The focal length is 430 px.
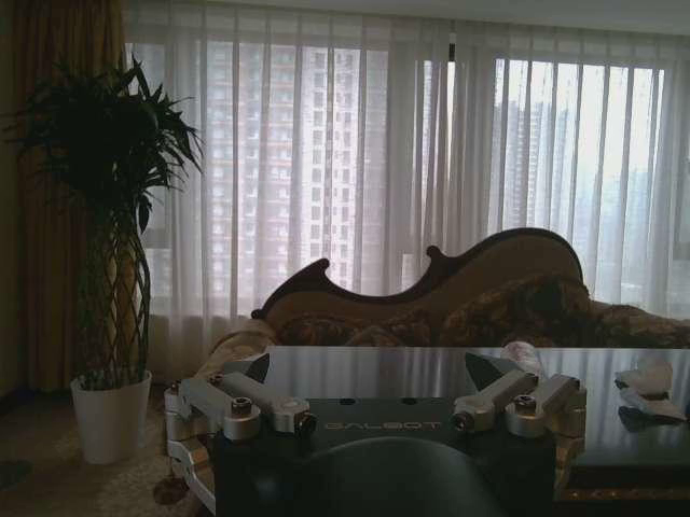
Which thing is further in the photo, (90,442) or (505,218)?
(505,218)

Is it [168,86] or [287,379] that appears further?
[168,86]

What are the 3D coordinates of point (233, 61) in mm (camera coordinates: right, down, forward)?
(-666, -1198, 2496)

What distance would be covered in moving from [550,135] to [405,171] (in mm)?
988

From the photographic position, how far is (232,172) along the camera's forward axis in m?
2.554

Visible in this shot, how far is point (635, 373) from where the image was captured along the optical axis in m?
0.688

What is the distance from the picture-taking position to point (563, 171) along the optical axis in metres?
2.757

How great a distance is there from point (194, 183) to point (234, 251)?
47.2 centimetres

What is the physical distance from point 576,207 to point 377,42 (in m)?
1.653

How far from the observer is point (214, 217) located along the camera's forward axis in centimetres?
256.6

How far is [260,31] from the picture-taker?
98.44 inches

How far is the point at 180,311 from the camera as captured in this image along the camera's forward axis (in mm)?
2612

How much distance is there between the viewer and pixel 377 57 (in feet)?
8.449

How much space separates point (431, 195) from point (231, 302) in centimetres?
141.6

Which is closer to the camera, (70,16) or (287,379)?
(287,379)

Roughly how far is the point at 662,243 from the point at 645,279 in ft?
0.888

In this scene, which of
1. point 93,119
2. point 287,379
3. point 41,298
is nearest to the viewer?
point 287,379

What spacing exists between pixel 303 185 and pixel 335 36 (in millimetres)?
919

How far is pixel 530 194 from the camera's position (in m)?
2.756

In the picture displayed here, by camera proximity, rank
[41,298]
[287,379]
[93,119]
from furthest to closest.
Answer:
[41,298] > [93,119] > [287,379]

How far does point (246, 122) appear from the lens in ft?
8.321

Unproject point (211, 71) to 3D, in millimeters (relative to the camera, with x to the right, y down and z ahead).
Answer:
(-794, -1143, 2499)

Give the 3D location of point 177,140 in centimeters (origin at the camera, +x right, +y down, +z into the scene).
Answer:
(-81.3, -59.8, 203.8)
